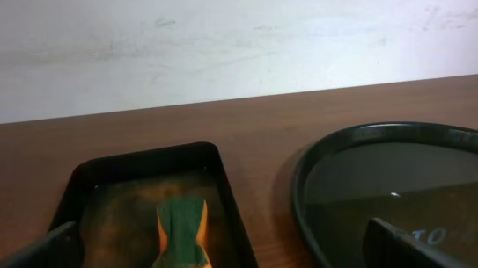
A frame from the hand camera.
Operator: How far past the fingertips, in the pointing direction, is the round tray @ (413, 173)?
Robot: 24.3 cm
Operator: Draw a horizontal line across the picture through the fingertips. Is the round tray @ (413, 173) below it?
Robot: No
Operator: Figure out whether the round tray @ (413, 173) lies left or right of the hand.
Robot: Right
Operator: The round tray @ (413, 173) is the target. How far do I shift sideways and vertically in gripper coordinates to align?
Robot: 24.7 cm to the right, 13.8 cm down
